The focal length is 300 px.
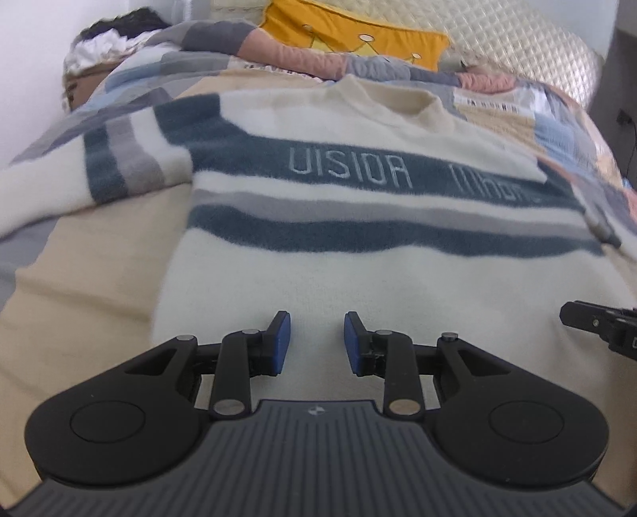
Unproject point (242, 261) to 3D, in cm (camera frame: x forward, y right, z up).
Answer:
(18.9, -5.1, -0.6)

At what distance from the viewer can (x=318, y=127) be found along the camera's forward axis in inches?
14.73

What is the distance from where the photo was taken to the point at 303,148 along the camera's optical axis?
32.5cm

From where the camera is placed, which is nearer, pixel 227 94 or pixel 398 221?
pixel 398 221

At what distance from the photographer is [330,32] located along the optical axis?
744 millimetres

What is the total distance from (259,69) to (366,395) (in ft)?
2.140

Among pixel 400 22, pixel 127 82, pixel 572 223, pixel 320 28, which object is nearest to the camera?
pixel 572 223

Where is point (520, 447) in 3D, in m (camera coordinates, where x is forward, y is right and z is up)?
(0.041, 0.041, -0.040)

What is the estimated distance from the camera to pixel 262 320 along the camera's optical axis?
6.22 inches

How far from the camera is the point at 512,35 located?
790 millimetres

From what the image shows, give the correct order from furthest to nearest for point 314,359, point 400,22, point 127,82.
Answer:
point 400,22, point 127,82, point 314,359

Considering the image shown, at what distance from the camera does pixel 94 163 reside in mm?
235

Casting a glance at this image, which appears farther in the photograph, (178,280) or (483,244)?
(483,244)

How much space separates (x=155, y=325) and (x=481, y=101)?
81.1 centimetres

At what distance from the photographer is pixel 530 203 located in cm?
31.0

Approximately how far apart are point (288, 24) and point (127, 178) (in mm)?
823

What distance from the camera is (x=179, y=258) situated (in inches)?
6.96

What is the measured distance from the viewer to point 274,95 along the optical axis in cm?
41.3

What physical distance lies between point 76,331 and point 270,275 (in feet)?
0.473

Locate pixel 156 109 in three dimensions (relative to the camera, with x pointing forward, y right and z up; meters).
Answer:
(0.321, -0.218, 0.189)

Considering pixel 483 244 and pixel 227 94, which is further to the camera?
pixel 227 94

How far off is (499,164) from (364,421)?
0.446 metres

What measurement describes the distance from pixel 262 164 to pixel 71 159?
0.767 ft
